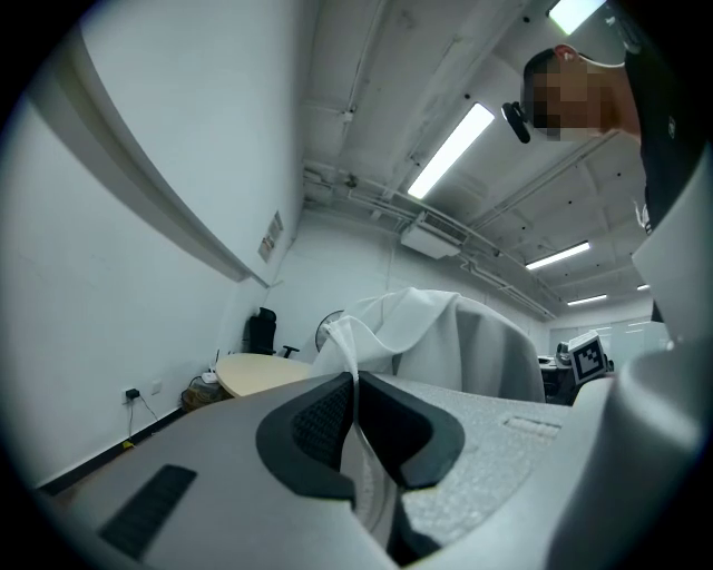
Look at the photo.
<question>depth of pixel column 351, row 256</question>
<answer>281.9cm</answer>
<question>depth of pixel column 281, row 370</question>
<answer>113.0cm</answer>
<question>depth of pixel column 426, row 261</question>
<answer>319.9cm</answer>
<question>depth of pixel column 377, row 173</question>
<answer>214.3cm</answer>
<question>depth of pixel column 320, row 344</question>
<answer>213.9cm</answer>
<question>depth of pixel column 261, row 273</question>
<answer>184.1cm</answer>
